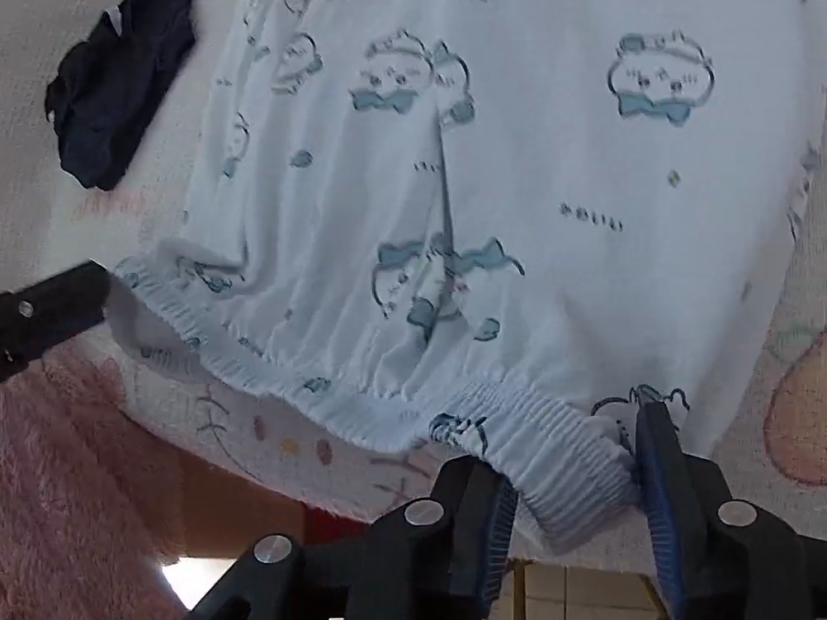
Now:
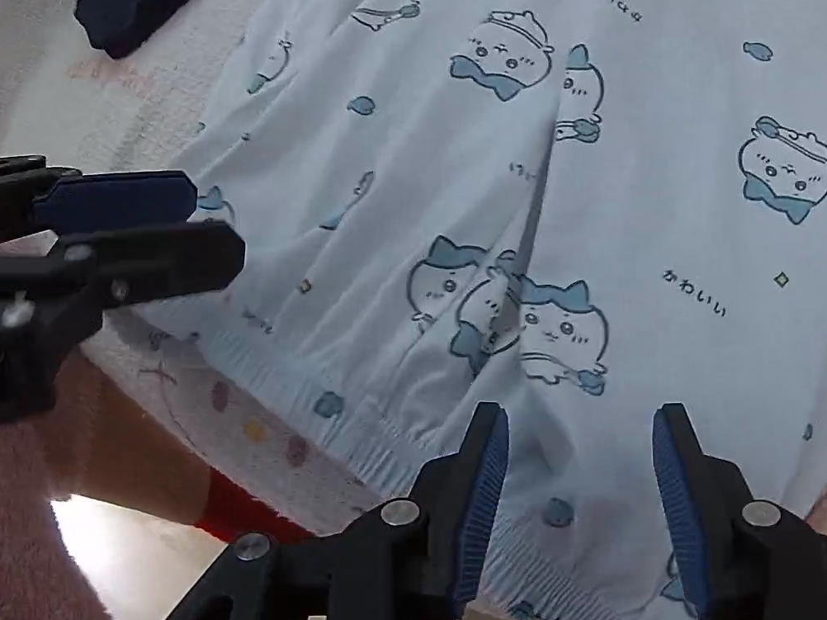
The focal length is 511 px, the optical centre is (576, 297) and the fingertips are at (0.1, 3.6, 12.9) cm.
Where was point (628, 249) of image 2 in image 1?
[525, 199]
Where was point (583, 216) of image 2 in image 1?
[479, 186]
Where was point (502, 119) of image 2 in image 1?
[405, 129]
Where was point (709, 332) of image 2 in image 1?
[611, 249]
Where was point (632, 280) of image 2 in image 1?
[535, 224]
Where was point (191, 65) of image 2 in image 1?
[168, 174]
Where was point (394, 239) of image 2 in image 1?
[347, 256]
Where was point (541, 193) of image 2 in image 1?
[445, 179]
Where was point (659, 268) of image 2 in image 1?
[556, 205]
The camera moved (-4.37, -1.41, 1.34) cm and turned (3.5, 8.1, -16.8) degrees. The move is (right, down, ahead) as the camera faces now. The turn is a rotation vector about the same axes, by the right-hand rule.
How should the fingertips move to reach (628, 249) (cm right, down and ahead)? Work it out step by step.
Match in image 1: (525, 199)
Lens distortion: small
Corrected for the turn = (525, 199) rotated by (-3.5, -8.1, 16.8) degrees = (479, 208)
Parallax in x = 479 - 628 = -149 px
Pixels from centre = 479 - 576 = -97 px
Depth = (focal length * move right - pixels from centre * move ahead) / parallax = (511 * (-4.37) - (-97) * 1.34) / (-149) = (-2233.07 - (-129.98)) / (-149) = -2103.09 / (-149) = 14.1 cm
Right of the camera = (x - centre x) * depth / focal length = (628 - 576) * 14.1 / 511 = 1.4 cm
Down from the camera = (y - centre y) * depth / focal length = (249 - 297) * 14.1 / 511 = -1.3 cm
From the fingertips = (right, down, depth) - fingertips = (1.4, -1.3, 14.1) - (0.1, 3.6, 12.9) = (1.3, -4.9, 1.2) cm
Between the fingers? no
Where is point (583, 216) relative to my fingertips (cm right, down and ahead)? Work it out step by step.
Match in image 1: (479, 186)
Lens distortion: small
Corrected for the turn = (479, 186) rotated by (-3.5, -8.1, 16.8) degrees = (437, 181)
Parallax in x = 437 - 583 = -146 px
Pixels from centre = 437 - 576 = -139 px
Depth = (focal length * move right - pixels from centre * move ahead) / parallax = (511 * (-4.37) - (-139) * 1.34) / (-146) = (-2233.07 - (-186.26)) / (-146) = -2046.81 / (-146) = 14.0 cm
Right of the camera = (x - centre x) * depth / focal length = (583 - 576) * 14.0 / 511 = 0.2 cm
Down from the camera = (y - centre y) * depth / focal length = (216 - 297) * 14.0 / 511 = -2.2 cm
From the fingertips = (right, down, depth) - fingertips = (0.2, -2.2, 14.0) - (0.1, 3.6, 12.9) = (0.1, -5.8, 1.1) cm
Between the fingers? no
